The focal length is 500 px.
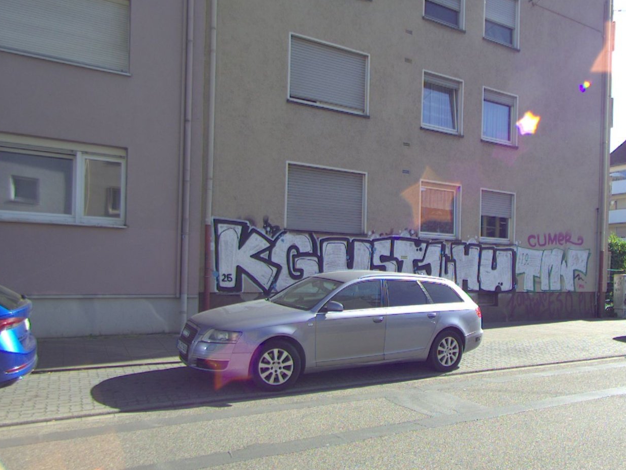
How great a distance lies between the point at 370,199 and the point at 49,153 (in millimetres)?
6706

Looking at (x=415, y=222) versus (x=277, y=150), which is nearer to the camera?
(x=277, y=150)

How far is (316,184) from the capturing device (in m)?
11.7

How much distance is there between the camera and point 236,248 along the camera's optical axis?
1075 centimetres

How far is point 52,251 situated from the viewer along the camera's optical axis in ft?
30.5

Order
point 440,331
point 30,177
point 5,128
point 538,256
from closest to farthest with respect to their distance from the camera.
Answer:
point 440,331
point 5,128
point 30,177
point 538,256

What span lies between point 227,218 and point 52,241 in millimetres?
3159

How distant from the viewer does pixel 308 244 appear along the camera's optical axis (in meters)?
11.4

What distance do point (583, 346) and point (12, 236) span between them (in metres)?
10.7

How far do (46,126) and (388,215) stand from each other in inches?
289

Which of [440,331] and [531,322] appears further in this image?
[531,322]

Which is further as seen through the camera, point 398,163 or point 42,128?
point 398,163

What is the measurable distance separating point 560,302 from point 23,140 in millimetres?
14508

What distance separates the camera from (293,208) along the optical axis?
11.5 m

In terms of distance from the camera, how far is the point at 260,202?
1100 centimetres

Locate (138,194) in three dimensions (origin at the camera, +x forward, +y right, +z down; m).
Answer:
(9.91, -3.29, -0.72)

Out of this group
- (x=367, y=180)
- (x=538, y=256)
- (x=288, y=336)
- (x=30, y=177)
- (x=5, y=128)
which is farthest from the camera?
(x=538, y=256)

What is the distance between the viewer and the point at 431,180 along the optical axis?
13166 millimetres

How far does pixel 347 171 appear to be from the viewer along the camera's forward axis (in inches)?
476

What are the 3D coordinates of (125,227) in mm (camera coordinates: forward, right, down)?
(9795, -3496, -121)

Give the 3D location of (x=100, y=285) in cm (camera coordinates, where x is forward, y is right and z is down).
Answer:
(956, -388, 91)

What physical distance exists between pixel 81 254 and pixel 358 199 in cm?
606

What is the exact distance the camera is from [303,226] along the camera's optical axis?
1150 centimetres
